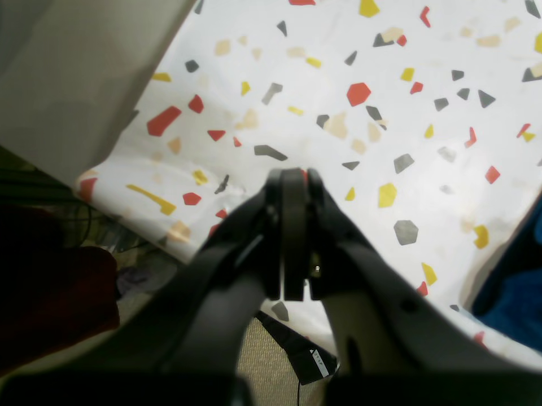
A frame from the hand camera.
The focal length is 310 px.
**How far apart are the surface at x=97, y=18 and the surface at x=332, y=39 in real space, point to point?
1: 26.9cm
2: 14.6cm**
2

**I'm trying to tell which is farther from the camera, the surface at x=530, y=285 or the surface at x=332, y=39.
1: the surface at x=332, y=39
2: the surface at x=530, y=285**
1

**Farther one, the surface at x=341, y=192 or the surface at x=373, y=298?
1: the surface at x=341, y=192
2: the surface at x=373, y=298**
1

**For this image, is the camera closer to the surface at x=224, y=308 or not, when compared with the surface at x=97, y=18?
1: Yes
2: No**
1

